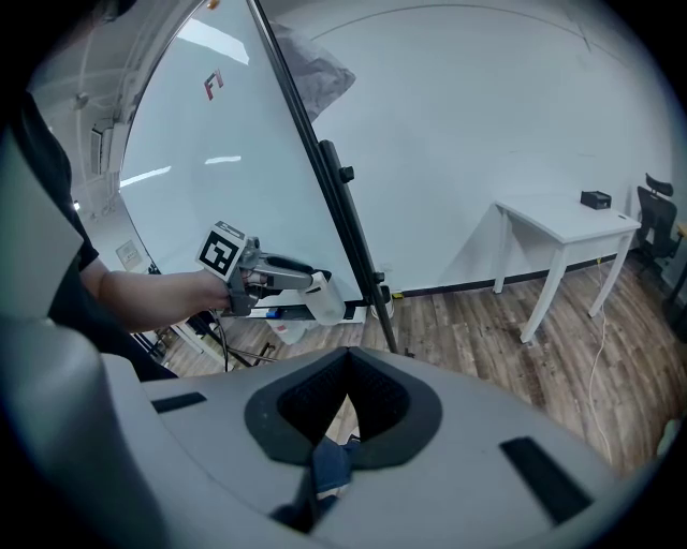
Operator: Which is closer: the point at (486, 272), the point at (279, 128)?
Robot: Should be the point at (279, 128).
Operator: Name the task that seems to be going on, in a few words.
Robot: Possibly wiping or handling things at a whiteboard.
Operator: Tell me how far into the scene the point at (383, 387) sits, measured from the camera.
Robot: Approximately 7.1 cm.
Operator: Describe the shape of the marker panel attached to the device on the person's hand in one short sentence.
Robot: The marker panel is a flat square.
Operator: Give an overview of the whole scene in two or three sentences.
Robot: A fisheye view from a gripper shows a bright room with white walls and a wood-look floor. On the left, a person's arm wears or holds a gripper device with a black and white marker, near a large framed whiteboard. On the right, a white table with a small black box on it stands near a black office chair.
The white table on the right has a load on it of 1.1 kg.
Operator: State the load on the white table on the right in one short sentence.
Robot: The load on the white table is 1.1 kg.
